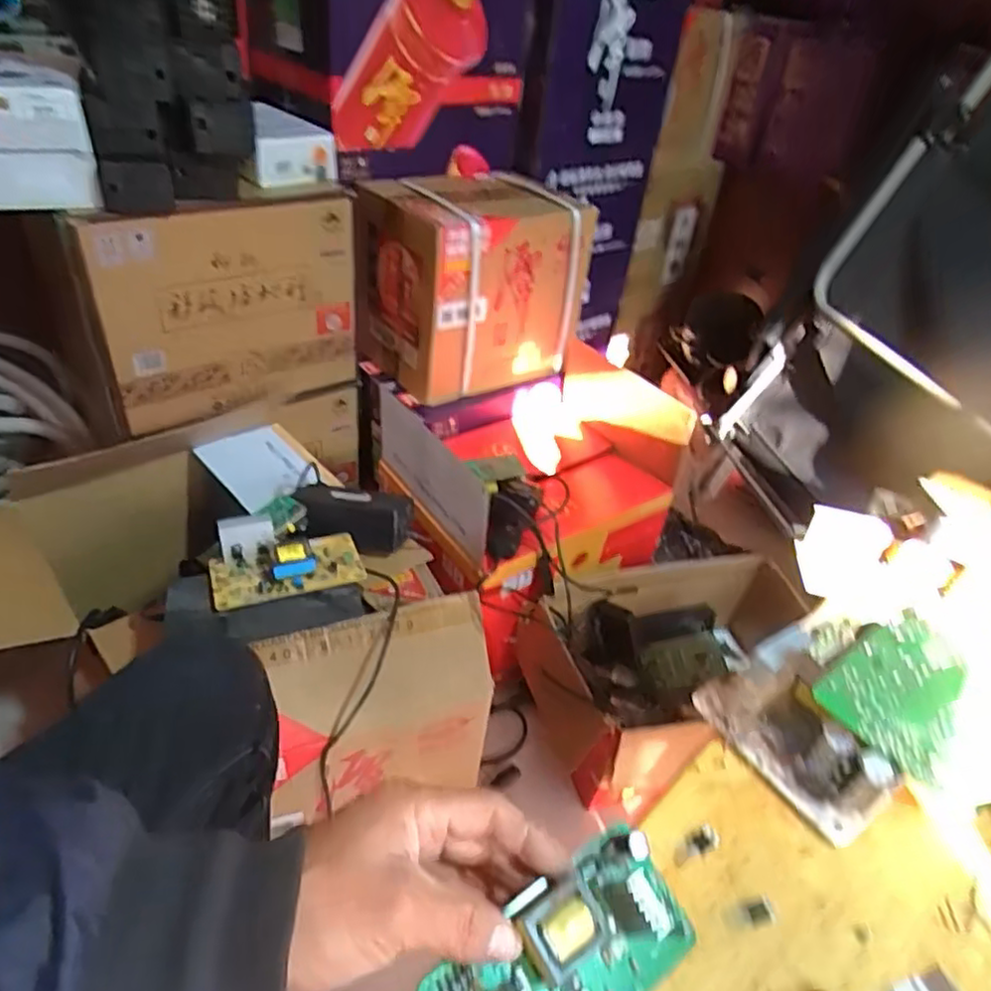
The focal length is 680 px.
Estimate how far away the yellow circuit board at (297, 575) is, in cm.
72.0
